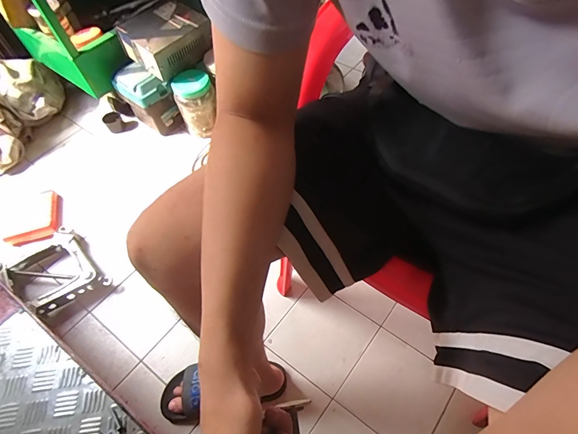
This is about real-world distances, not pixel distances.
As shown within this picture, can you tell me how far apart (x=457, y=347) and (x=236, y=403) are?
271 mm

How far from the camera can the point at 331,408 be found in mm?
701

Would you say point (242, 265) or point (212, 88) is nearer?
point (242, 265)

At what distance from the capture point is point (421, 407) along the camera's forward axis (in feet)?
2.26

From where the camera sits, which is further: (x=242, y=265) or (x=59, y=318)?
(x=59, y=318)

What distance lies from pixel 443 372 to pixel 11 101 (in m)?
1.39

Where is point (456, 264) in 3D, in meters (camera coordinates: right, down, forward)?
(0.187, 0.054, 0.378)

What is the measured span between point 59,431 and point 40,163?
851 millimetres

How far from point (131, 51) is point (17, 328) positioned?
2.660 feet

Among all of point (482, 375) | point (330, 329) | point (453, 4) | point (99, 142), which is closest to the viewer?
point (453, 4)

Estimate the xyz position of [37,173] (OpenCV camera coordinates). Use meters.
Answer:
(-0.741, -0.119, 1.090)

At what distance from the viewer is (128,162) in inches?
46.76

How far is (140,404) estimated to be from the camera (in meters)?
0.73

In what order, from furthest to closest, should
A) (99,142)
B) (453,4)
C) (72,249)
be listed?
(99,142) → (72,249) → (453,4)

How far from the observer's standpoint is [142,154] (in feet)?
3.97

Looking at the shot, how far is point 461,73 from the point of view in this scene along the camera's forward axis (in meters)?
0.21

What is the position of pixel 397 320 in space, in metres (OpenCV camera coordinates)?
(0.257, 0.245, 0.792)

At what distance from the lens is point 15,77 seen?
1.16 meters

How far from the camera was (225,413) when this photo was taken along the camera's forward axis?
0.22m

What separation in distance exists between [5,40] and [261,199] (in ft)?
5.63

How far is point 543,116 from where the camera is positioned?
207mm

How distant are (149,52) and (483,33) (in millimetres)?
1010

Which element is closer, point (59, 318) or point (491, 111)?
point (491, 111)
